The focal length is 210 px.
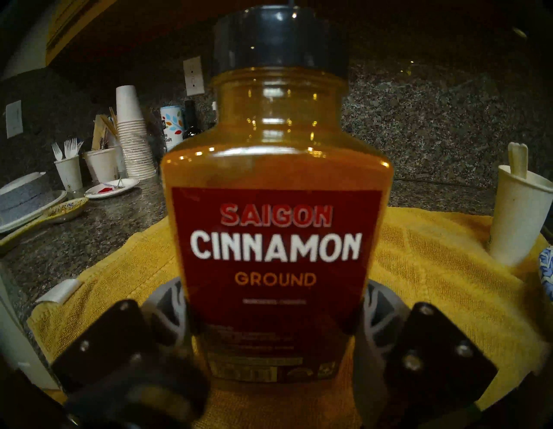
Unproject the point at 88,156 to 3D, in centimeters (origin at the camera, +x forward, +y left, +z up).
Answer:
(57.4, 60.2, 18.8)

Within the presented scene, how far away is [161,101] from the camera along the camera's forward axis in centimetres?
65.9

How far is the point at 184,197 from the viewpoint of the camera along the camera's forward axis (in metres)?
0.063

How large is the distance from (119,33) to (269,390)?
837mm

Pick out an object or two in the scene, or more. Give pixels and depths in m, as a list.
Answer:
- cinnamon jar (275, 186): 0.061 m

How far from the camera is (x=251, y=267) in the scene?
2.79 inches

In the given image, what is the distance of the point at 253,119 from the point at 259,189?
0.081 ft

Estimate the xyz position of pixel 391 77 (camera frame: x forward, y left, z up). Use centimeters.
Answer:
(43.8, -27.0, 32.1)

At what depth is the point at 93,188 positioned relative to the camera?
0.525 metres

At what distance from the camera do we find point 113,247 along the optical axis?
0.276 m

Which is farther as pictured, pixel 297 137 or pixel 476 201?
pixel 476 201

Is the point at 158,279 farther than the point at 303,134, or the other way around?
the point at 158,279

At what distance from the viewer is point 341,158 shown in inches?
2.35

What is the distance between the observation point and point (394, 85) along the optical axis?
0.442m

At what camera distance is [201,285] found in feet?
0.244

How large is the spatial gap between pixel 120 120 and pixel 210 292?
0.728 meters

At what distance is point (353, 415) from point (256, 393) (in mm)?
59

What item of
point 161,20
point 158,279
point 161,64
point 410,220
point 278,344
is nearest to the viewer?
point 278,344
